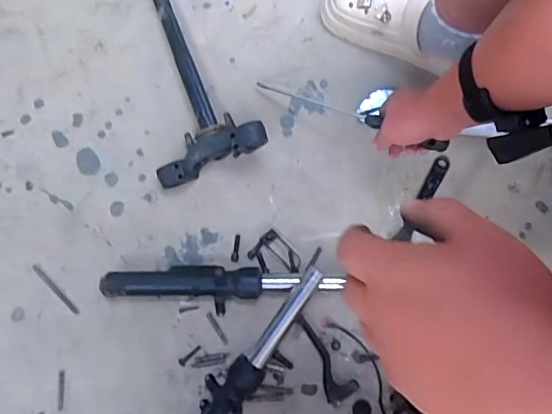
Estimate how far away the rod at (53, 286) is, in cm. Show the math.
Edge pixels: (33, 264), (79, 314)
True size ≈ 9.6 cm
Apparent size = √((79 - 33)² + (314 - 264)²) = 68 px
Focal length ≈ 490 px
Depth = focal length · true size / apparent size = 490 · 9.6 / 68 = 69.2 cm
